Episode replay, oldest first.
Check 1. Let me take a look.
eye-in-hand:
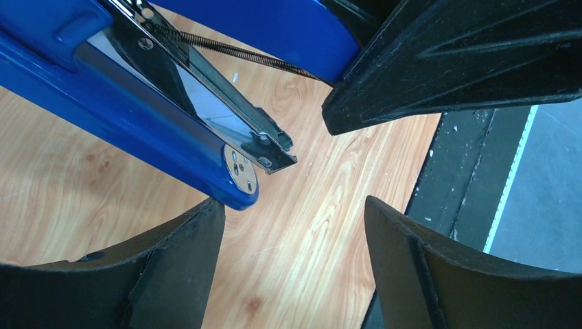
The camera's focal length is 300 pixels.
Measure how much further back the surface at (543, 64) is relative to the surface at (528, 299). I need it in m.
approx. 0.040 meters

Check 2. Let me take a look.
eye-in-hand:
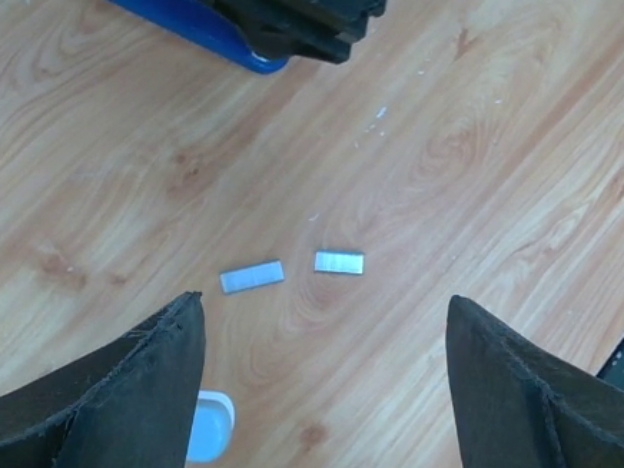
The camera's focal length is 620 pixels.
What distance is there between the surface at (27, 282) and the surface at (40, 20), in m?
approx. 0.152 meters

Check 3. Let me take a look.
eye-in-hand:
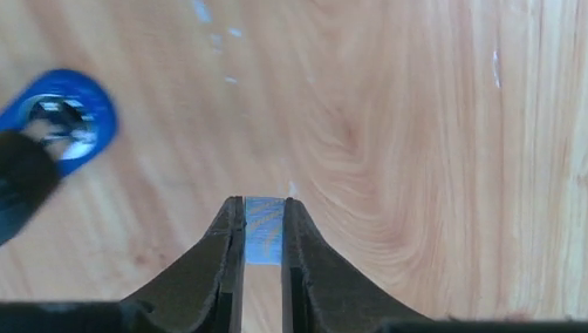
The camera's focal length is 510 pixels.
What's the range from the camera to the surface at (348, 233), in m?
approx. 0.219 meters

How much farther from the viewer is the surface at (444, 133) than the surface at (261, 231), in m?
approx. 0.050 meters

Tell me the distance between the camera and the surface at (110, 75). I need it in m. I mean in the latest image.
approx. 0.185 meters

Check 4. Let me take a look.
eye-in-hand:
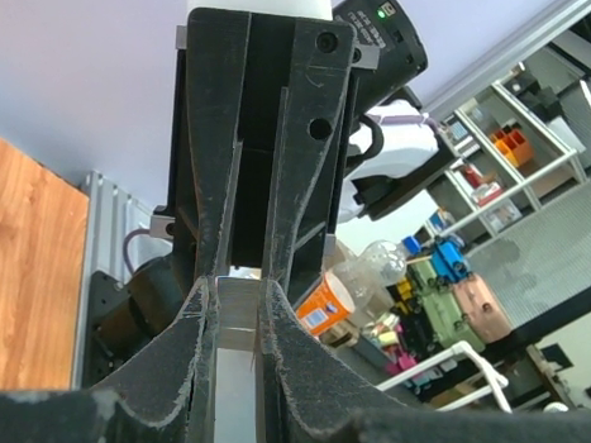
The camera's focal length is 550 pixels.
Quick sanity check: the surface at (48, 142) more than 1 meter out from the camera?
no

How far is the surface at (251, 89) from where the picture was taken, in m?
approx. 0.208 meters

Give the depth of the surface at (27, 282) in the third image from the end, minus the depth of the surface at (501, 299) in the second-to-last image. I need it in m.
0.110 meters

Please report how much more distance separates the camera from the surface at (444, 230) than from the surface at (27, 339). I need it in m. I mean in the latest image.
approx. 3.791 meters

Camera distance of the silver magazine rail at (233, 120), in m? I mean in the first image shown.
approx. 0.097 meters

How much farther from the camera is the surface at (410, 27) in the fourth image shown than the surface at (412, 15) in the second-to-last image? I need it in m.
0.117 meters

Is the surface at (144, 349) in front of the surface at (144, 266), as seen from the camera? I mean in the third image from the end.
yes

